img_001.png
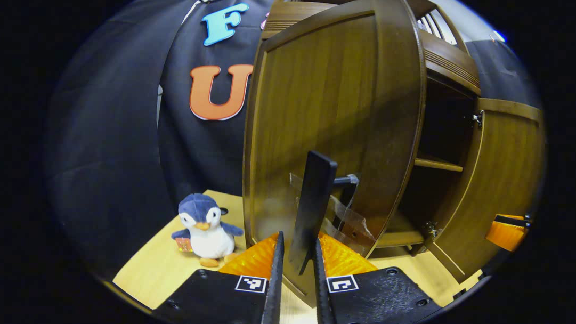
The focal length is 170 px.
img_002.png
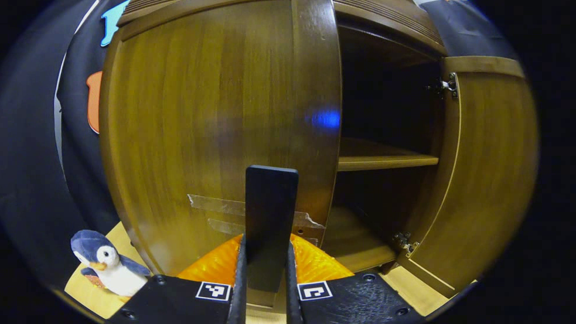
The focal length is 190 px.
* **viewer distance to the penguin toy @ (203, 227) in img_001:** 12.2 inches
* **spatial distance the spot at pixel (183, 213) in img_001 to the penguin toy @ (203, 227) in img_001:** 2.2 inches
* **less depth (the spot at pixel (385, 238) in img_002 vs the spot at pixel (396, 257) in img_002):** the spot at pixel (396, 257) in img_002
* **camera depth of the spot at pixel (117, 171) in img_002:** 6.6 inches
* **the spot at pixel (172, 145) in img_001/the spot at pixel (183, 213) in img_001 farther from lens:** the spot at pixel (172, 145) in img_001
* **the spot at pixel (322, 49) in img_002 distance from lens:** 4.5 inches
